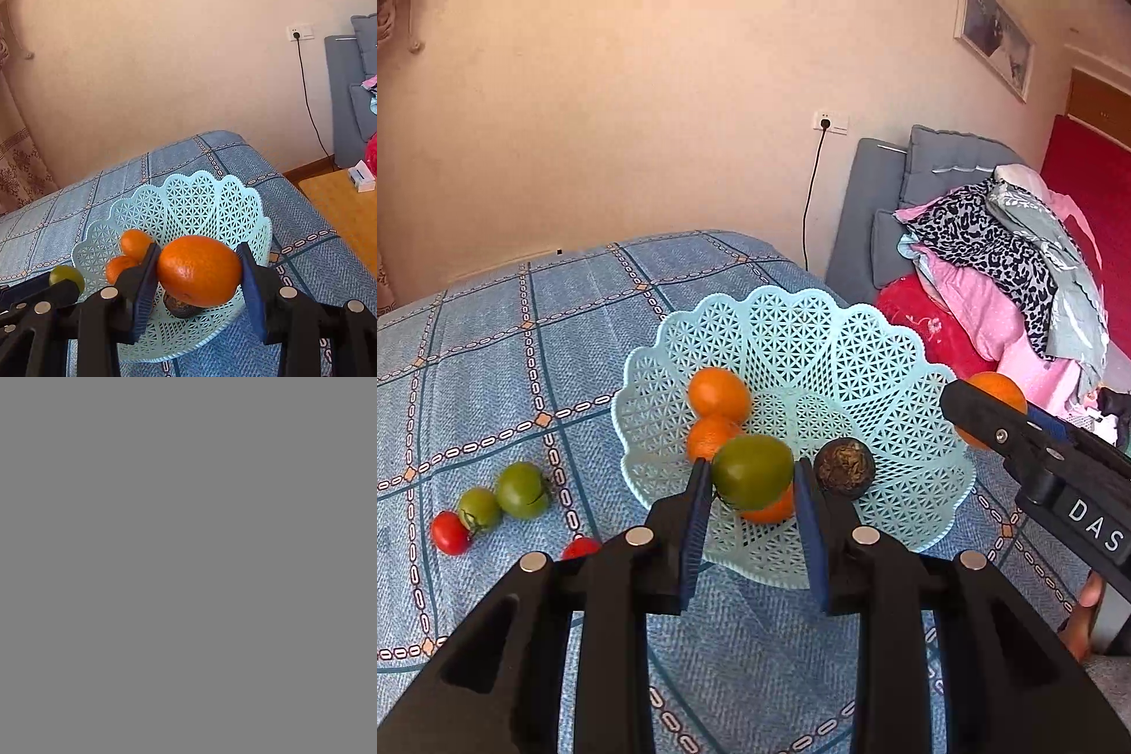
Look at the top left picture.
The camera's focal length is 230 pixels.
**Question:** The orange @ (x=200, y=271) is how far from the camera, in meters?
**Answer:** 0.096 meters

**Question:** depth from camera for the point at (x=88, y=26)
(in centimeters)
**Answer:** 82.2 centimeters

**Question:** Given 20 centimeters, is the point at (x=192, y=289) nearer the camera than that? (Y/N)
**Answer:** Y

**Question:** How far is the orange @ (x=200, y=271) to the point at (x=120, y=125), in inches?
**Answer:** 44.2 inches

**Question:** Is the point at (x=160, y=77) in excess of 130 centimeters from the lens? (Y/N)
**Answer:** N

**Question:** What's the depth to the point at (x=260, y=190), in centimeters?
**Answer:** 30.0 centimeters

